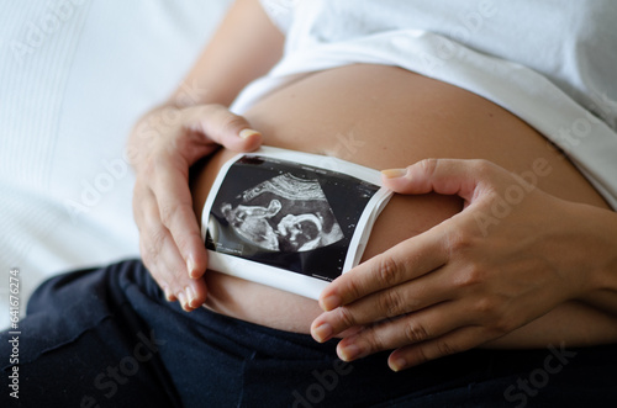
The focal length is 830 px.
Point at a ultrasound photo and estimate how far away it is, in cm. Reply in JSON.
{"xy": [286, 215], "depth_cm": 49.1}
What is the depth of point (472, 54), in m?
0.563
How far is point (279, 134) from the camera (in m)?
0.549
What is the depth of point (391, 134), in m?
0.525
